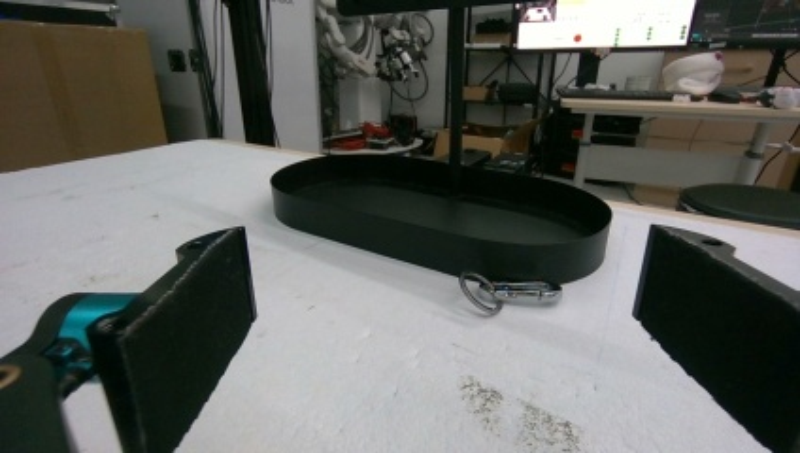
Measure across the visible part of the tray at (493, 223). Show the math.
Physical size ≈ 25.3 cm
Edges: (272, 190), (604, 244)
Apparent size = √((604 - 272)² + (244 - 190)²) = 336 px
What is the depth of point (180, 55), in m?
2.018
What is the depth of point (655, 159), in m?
1.688
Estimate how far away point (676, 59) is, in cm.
162.9
